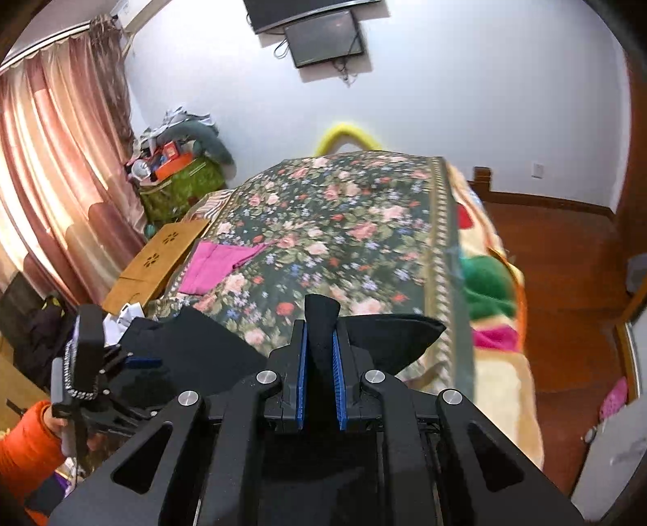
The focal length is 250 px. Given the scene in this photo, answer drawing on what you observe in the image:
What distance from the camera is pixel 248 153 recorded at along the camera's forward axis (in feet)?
5.39

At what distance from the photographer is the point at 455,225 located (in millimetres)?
442

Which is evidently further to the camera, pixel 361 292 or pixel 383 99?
pixel 383 99

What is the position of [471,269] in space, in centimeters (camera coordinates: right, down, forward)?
(23.7, 0.9, 35.2)

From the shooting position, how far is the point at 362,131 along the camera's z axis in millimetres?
1348

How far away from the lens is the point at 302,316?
1.300ft

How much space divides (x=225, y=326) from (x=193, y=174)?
5.008ft

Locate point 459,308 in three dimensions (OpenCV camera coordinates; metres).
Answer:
(0.191, 0.063, 0.312)

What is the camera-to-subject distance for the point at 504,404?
0.618 feet

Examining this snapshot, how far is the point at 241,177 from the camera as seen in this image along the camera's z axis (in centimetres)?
181.9

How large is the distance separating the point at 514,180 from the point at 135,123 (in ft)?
9.80

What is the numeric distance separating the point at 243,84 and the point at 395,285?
5.276ft

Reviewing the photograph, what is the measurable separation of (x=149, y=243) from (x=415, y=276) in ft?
3.54

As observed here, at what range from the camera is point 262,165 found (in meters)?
1.70

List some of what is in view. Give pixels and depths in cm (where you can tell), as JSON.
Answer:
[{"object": "curtain", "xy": [51, 193]}, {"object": "bed", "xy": [344, 226], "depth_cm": 58.4}]

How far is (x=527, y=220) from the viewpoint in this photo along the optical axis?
1158 mm

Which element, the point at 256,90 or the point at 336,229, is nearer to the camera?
the point at 336,229

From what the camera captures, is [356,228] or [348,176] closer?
[356,228]
